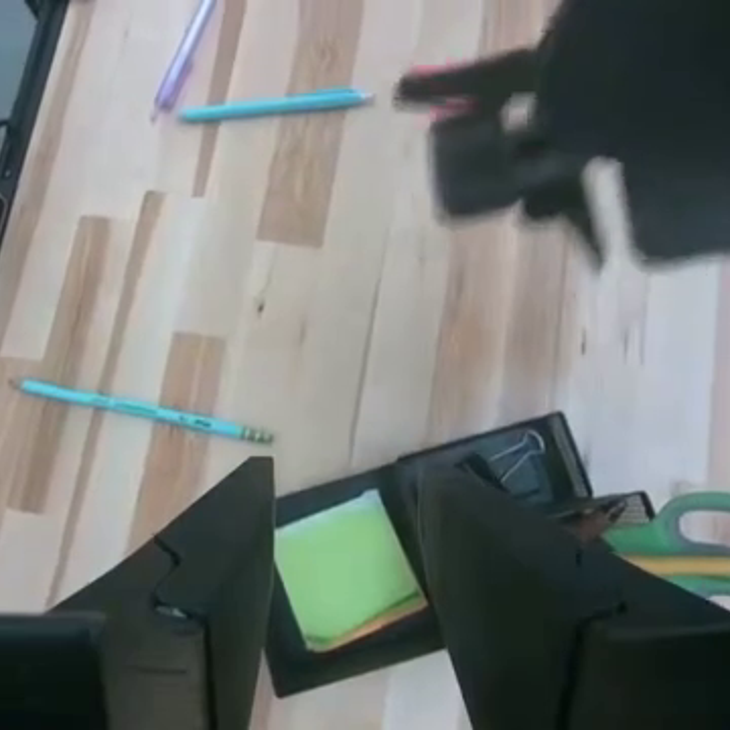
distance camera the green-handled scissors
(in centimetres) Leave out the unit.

30.4

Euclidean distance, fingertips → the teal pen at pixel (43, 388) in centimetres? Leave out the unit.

38.6

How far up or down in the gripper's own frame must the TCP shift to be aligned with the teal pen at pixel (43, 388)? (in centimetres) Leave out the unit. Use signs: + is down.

11.5

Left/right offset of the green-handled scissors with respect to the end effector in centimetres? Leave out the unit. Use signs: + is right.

15.9

